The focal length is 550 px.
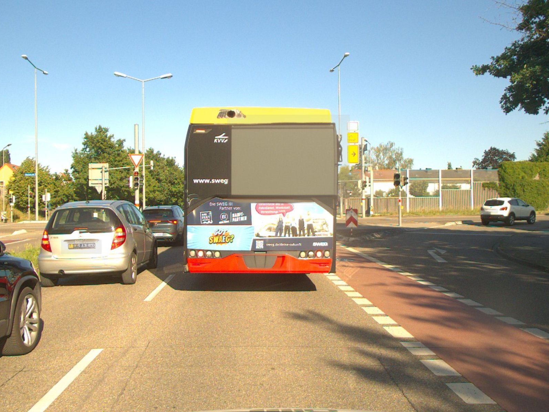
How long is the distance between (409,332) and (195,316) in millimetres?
2819

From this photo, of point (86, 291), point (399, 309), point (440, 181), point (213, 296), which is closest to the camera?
point (399, 309)

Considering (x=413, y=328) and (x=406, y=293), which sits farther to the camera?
(x=406, y=293)

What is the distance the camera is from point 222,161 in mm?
8987

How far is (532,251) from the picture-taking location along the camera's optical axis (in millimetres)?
16632

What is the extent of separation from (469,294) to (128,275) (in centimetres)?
621

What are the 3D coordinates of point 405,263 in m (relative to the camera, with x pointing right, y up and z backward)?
(3.42, -1.44, -14.60)

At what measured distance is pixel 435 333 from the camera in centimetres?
669

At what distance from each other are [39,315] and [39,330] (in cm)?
16

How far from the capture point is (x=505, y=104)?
1526 cm

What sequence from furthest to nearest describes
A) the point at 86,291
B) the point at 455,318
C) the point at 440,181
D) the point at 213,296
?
the point at 440,181 > the point at 86,291 > the point at 213,296 > the point at 455,318

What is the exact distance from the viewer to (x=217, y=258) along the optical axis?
905cm

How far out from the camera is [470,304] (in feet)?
28.6

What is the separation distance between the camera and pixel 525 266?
46.1 ft

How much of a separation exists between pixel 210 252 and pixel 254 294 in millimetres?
1053

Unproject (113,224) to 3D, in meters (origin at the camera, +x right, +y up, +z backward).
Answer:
(-3.02, -0.32, -10.32)

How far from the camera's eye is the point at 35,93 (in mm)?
43929

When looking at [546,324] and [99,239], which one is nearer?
[546,324]

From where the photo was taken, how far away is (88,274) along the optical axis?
10483mm

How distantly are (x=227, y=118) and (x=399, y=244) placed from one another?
13.0 metres

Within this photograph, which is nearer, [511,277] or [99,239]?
[99,239]

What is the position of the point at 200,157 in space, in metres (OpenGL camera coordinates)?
(-1.21, 0.76, -9.03)

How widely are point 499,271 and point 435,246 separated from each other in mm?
7005
